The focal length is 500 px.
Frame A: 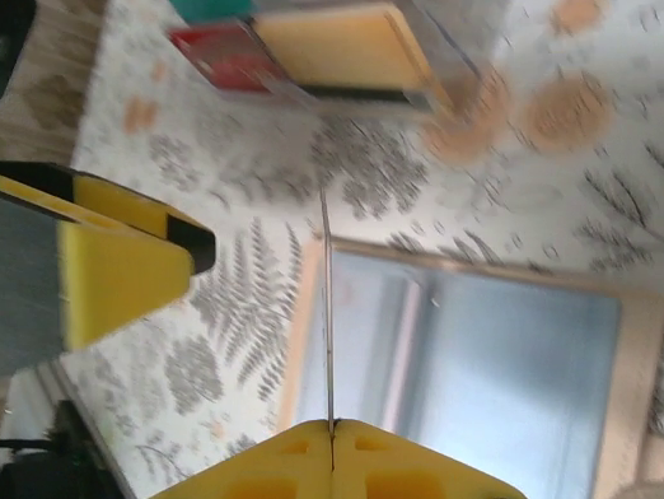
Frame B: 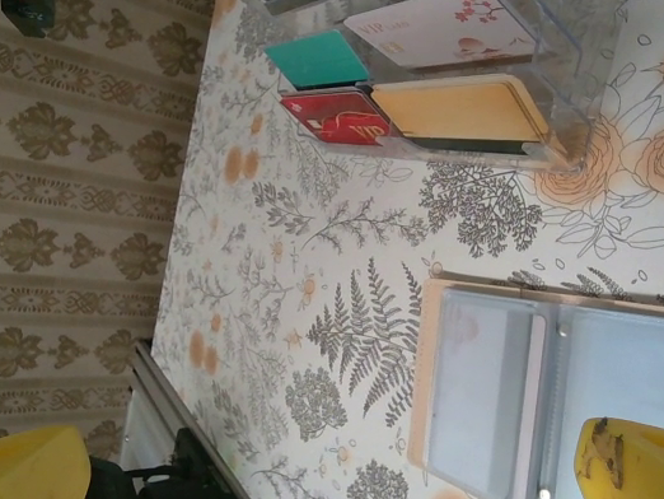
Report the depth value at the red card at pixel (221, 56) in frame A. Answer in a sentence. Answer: I'd estimate 279 mm.
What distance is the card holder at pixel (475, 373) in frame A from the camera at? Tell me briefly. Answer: 177 mm.
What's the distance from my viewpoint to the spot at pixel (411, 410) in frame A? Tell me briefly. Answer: About 194 mm.
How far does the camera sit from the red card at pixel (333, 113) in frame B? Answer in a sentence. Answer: The red card at pixel (333, 113) in frame B sits about 308 mm away.
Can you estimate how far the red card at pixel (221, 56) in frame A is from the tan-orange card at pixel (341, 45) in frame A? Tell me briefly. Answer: Estimated: 102 mm.
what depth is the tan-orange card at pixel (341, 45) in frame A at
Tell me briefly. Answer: Looks like 205 mm.
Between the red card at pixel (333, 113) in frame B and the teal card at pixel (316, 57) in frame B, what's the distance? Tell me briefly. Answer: Approximately 34 mm.
